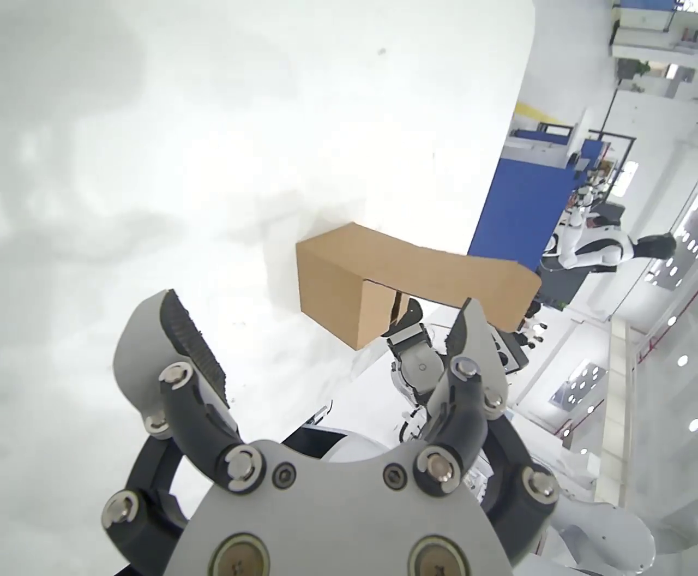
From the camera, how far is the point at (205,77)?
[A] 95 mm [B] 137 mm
B
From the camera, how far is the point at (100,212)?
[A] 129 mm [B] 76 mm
A
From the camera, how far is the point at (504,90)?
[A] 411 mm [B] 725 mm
A
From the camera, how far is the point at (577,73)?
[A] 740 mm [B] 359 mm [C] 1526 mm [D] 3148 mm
D
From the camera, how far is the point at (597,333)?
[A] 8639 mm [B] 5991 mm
B
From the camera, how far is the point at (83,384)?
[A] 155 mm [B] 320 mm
A
